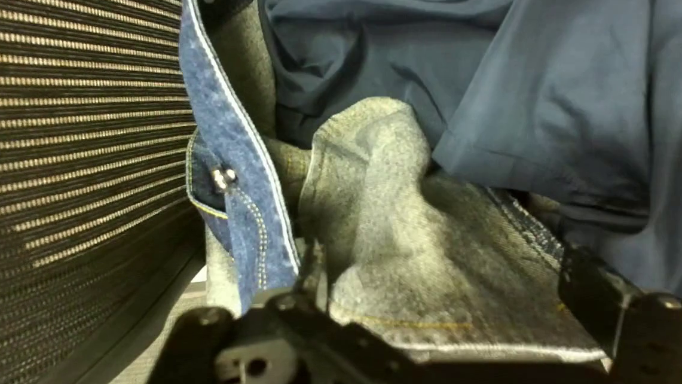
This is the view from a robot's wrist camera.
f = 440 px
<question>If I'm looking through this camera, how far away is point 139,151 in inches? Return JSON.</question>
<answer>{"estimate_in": 11.2}</answer>
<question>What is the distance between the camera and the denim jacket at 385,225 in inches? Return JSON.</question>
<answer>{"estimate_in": 6.9}</answer>
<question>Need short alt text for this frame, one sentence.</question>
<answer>Crumpled denim and a smooth dark blue-grey cloth lie beside a ribbed dark surface, with black gripper parts along the bottom.</answer>
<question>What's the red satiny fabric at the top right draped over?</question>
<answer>The smooth fabric at the top right is dark blue-grey, not red, and it's lying over some denim.</answer>
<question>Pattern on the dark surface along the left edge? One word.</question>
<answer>Striped</answer>
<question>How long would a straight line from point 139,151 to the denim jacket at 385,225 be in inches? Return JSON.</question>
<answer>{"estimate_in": 7.3}</answer>
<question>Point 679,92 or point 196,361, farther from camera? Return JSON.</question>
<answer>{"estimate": "point 679,92"}</answer>
